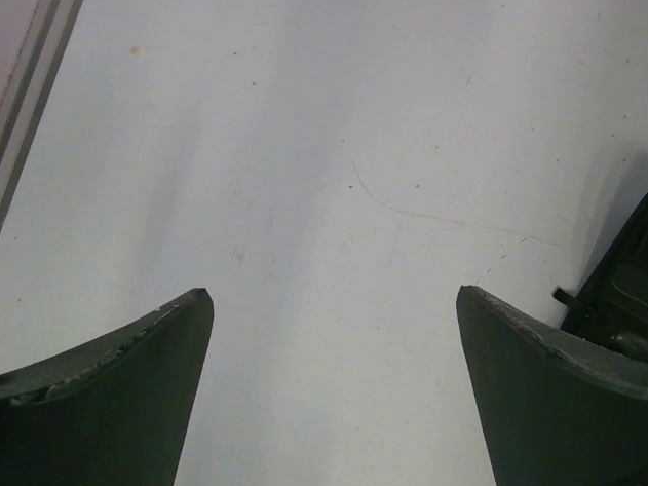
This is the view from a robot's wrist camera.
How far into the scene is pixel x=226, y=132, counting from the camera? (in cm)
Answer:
33.1cm.
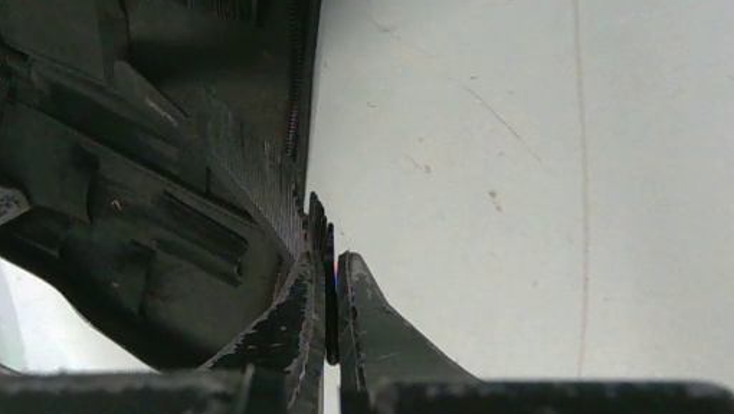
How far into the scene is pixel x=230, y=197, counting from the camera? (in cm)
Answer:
26.8cm.
